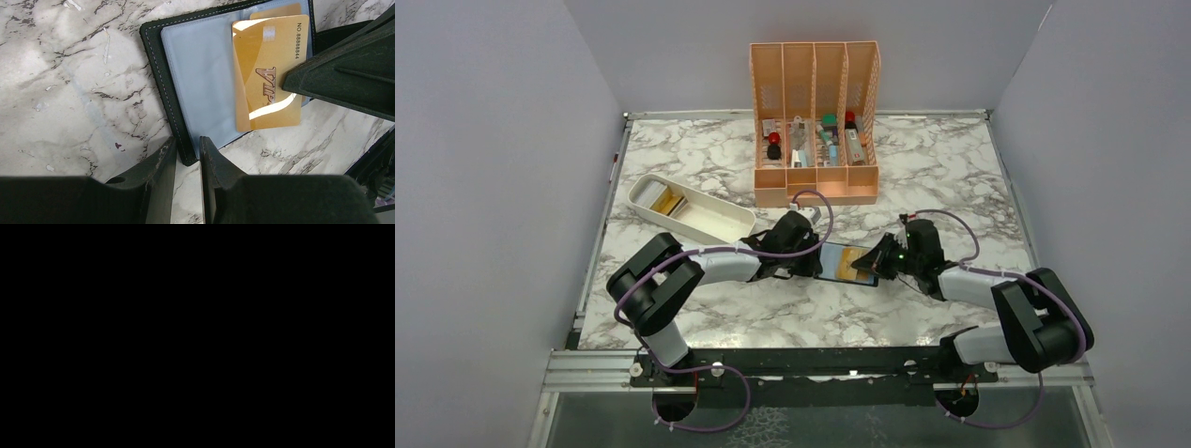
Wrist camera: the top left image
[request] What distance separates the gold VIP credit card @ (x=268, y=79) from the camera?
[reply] The depth of the gold VIP credit card @ (x=268, y=79) is 16.0 cm.
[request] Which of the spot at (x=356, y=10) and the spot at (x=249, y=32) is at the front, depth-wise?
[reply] Of the spot at (x=249, y=32) and the spot at (x=356, y=10), the one nearer the lens is the spot at (x=249, y=32).
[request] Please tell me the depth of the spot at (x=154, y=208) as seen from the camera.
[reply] The estimated depth of the spot at (x=154, y=208) from the camera is 7.5 cm.
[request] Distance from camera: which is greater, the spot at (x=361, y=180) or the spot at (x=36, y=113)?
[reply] Comparing the spot at (x=36, y=113) and the spot at (x=361, y=180), the more distant object is the spot at (x=361, y=180).
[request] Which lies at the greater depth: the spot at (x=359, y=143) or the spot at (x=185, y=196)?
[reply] Between the spot at (x=185, y=196) and the spot at (x=359, y=143), the one that lies farther from the camera is the spot at (x=359, y=143).
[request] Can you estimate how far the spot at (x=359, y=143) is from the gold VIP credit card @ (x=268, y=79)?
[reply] A straight line from the gold VIP credit card @ (x=268, y=79) to the spot at (x=359, y=143) would be 22.3 cm long.
